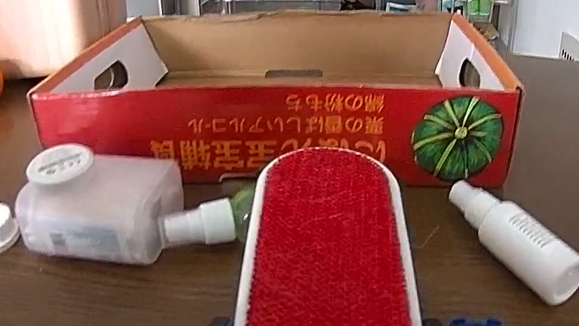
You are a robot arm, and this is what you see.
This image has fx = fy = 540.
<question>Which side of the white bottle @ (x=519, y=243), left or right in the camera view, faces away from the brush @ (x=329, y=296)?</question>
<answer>right</answer>
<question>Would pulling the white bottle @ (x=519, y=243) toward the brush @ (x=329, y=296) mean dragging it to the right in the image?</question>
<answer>no</answer>
